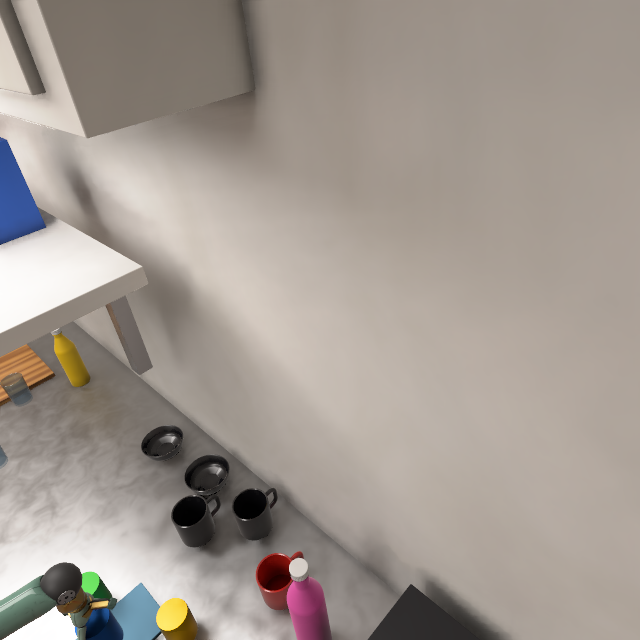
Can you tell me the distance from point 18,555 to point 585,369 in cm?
139.6

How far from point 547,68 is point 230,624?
1.163 m

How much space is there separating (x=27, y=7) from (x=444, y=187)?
0.432 meters

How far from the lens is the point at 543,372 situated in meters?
0.536

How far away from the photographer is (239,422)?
50.51 inches

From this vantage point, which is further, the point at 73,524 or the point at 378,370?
the point at 73,524

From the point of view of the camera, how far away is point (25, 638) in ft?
3.600

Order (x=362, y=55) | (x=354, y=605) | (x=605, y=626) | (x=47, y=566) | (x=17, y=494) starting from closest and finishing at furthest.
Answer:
(x=362, y=55), (x=605, y=626), (x=354, y=605), (x=47, y=566), (x=17, y=494)

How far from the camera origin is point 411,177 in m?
0.534

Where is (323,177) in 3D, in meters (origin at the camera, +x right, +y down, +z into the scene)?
(0.004, -0.180, 0.629)

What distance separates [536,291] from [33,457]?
156.9cm

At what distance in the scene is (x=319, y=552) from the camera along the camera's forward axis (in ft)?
3.915

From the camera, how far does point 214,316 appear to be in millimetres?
1072

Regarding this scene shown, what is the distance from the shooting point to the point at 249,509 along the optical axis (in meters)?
1.285

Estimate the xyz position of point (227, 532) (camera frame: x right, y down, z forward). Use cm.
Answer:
(-23.4, 53.8, 125.9)

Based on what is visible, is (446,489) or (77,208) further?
(77,208)

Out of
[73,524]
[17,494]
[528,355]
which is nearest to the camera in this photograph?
[528,355]

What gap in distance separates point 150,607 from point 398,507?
639 millimetres

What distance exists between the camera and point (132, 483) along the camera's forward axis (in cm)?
141.0

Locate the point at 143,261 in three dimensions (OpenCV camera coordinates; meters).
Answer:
(-0.430, -0.143, 1.211)

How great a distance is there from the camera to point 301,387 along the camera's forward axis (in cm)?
94.7

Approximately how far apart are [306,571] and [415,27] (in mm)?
814

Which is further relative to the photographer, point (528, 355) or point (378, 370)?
point (378, 370)
